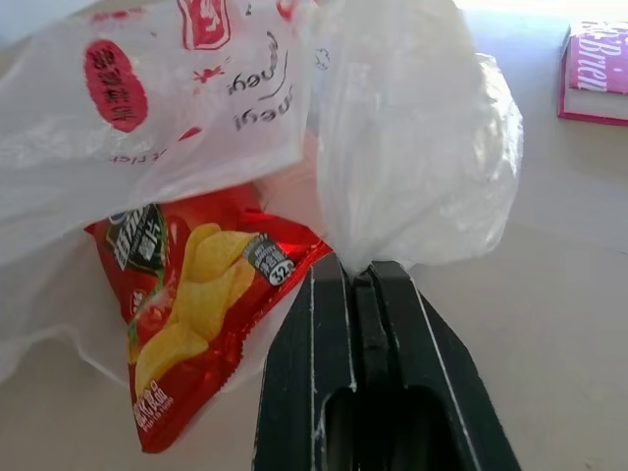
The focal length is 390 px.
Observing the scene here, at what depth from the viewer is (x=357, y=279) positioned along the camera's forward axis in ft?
0.258

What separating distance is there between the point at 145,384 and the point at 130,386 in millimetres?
14

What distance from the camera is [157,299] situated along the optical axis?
0.209 m

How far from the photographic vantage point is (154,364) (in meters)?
0.187

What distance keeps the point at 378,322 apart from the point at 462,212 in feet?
0.154

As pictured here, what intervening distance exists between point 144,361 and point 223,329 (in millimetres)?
50

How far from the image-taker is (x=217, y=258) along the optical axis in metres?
0.178

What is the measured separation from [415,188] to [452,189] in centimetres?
1.1

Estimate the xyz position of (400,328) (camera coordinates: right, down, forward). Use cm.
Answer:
(1.5, 1.5, 6.3)

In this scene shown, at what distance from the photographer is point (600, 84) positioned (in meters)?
0.350

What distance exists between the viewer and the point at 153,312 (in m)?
0.206

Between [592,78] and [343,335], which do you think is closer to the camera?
[343,335]

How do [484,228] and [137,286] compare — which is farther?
[137,286]

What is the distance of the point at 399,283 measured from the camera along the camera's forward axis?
7.3cm

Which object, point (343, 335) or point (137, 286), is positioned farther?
point (137, 286)

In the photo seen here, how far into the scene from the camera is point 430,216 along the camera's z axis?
0.093 metres

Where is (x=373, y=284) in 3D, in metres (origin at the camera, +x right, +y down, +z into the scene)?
(0.013, 0.010, 0.076)

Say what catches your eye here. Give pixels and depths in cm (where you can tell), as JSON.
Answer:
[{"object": "red chip packet", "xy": [197, 325], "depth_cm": 18.0}, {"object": "plastic bag", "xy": [412, 147]}, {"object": "pink book", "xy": [598, 69], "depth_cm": 36.6}]
